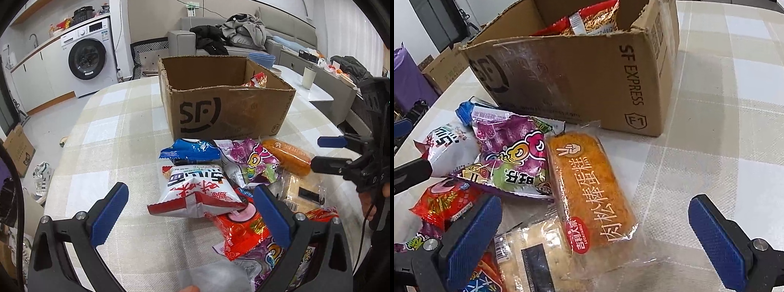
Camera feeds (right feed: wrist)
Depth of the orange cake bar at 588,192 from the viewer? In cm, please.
15.3
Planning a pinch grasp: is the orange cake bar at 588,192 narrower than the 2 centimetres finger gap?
no
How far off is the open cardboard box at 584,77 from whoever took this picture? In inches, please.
7.0
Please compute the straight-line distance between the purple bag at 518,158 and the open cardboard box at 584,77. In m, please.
0.090
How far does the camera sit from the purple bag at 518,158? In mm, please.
191
